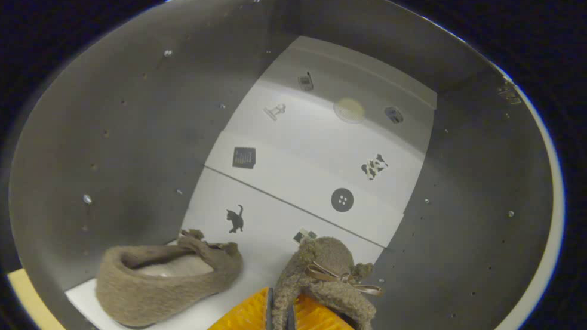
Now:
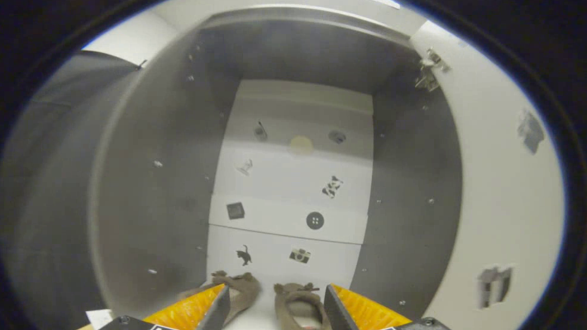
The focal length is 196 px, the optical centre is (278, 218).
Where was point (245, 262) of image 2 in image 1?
[234, 228]
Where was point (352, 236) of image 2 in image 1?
[378, 234]
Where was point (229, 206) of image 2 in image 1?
[237, 149]
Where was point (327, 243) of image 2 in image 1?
[346, 234]
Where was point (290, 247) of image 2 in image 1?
[299, 225]
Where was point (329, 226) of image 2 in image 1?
[356, 212]
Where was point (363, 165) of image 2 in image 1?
[414, 155]
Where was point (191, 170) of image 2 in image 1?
[206, 87]
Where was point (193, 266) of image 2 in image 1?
[164, 214]
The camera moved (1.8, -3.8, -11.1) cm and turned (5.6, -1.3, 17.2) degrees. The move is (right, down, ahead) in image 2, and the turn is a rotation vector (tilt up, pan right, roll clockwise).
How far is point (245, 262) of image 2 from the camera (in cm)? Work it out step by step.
In image 1: (234, 228)
Lens distortion: too large to triangulate
Depth by eye ≈ 41.6 cm
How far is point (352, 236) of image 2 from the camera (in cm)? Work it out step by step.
In image 1: (378, 234)
Lens distortion: too large to triangulate
Depth by eye ≈ 40.0 cm
